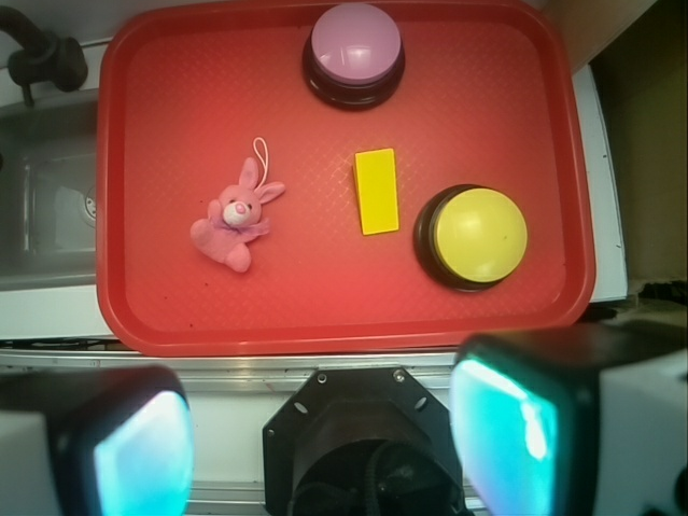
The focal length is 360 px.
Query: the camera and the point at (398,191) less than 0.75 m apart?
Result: Yes.
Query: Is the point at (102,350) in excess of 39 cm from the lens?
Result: No.
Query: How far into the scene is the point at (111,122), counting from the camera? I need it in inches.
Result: ~11.1 in.
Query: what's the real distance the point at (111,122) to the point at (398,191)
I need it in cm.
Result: ~25.0 cm.
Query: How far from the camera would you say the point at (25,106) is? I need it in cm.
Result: ~28.8 cm.
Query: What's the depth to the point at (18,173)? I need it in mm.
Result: ~283 mm.
